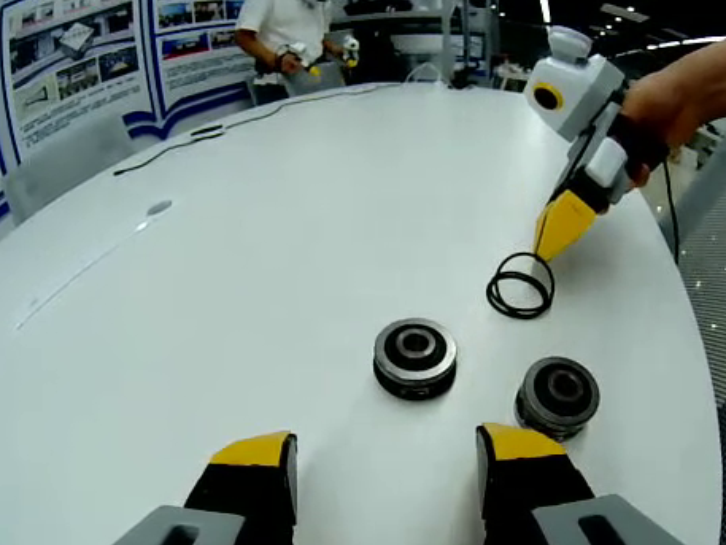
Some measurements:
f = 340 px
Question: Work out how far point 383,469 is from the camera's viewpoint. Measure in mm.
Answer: Close to 130 mm.

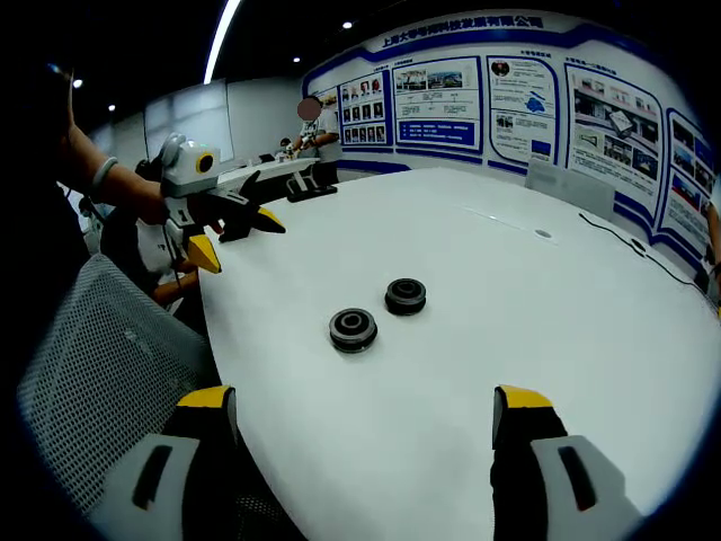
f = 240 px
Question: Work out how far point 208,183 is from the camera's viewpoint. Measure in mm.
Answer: Close to 241 mm.

